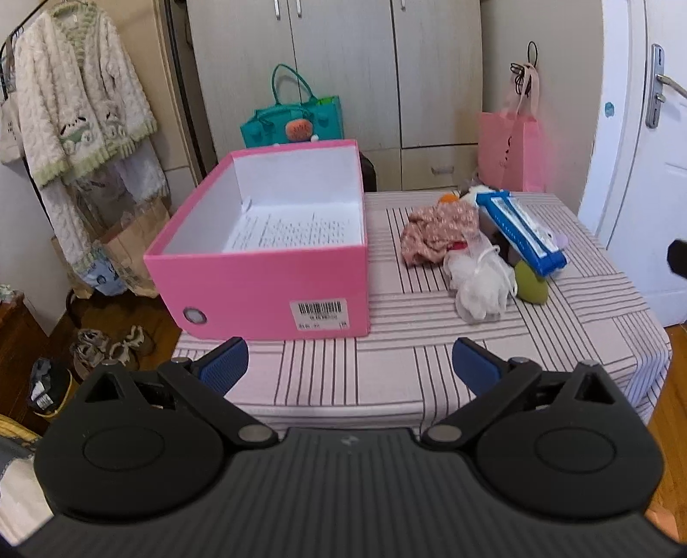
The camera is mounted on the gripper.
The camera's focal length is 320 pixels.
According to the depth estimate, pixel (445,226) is 345 mm from the camera.
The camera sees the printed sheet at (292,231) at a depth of 468 mm.
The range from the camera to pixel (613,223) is 626 mm.
